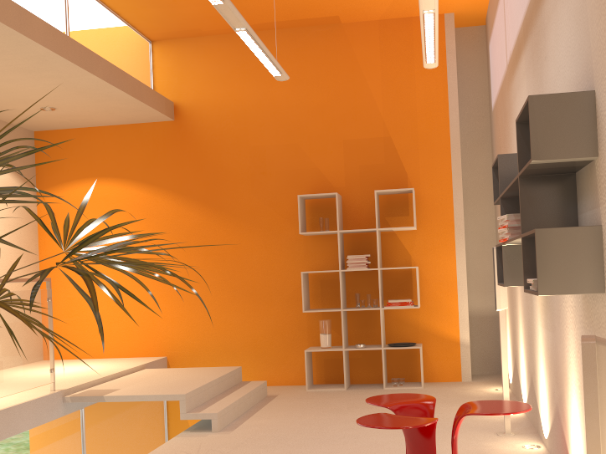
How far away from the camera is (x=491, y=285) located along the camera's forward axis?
26.5 ft

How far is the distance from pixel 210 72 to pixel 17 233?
107 inches

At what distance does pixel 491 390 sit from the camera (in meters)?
6.97

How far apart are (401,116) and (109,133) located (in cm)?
325

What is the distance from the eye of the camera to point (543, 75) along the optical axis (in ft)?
13.6

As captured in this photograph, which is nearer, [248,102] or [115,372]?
[115,372]

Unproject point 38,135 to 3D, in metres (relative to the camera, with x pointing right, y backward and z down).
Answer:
(-3.00, -8.59, -1.03)

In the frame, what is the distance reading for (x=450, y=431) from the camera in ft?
17.3

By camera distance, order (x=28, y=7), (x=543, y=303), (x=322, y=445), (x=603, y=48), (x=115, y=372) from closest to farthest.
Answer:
(x=603, y=48)
(x=543, y=303)
(x=322, y=445)
(x=28, y=7)
(x=115, y=372)

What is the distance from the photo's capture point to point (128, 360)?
794 cm

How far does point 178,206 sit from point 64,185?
1360 millimetres

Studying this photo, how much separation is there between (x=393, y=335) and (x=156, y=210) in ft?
9.65

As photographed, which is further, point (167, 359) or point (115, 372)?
point (167, 359)

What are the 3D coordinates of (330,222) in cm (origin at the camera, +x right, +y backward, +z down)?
(29, -793, -4)

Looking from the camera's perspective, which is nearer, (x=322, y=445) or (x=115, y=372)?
(x=322, y=445)

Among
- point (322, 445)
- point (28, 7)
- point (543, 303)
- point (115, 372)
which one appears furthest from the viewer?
point (115, 372)

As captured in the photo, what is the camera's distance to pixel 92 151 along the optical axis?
8.46 meters

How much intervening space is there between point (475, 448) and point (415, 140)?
3.88 m

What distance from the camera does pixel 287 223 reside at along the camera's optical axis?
8014 mm

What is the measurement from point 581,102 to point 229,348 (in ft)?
19.0

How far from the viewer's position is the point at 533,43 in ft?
14.8

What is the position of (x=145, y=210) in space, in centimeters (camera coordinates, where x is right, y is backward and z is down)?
(-175, -831, -18)

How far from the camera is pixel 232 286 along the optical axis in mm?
8079
